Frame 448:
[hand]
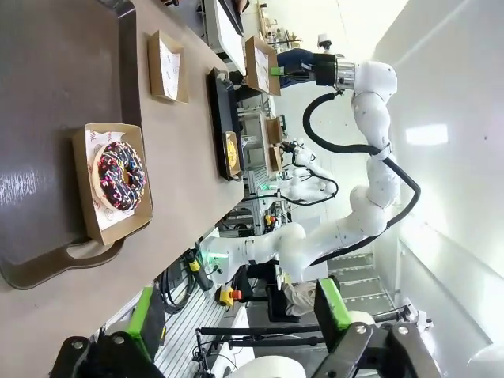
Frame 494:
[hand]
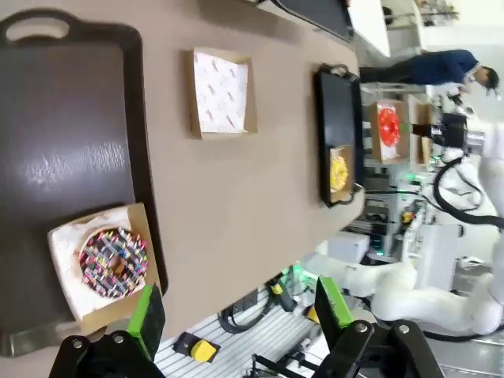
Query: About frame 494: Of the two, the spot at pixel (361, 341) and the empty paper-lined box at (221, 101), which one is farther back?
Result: empty paper-lined box at (221, 101)
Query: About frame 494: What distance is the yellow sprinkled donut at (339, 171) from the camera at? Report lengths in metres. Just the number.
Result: 0.772
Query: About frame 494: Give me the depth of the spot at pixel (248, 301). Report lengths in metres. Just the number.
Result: 0.786
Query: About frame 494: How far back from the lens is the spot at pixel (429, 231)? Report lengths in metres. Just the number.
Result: 2.166
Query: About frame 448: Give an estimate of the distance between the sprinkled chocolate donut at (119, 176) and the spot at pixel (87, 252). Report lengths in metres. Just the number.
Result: 0.106
